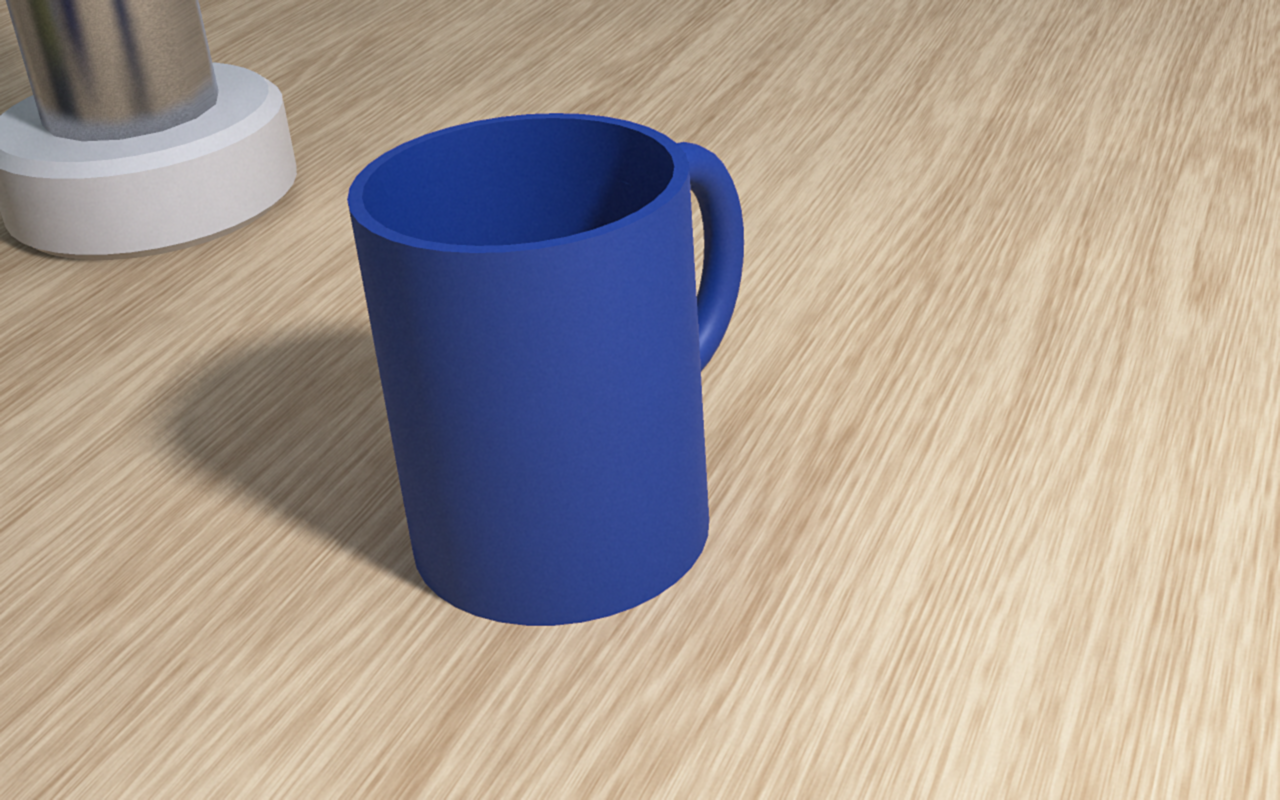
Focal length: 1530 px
Q: I'd like to know the distance between the mug at pixel 548,355 and the point at 862,349. Round it.
A: 15 cm
Q: Distance from camera to the mug at pixel 548,355: does it exceed 22 cm? Write 1 for yes and 0 for no.
A: 1
Q: Which has the larger distance to the camera, the point at 626,252 or the point at 178,85?
A: the point at 178,85
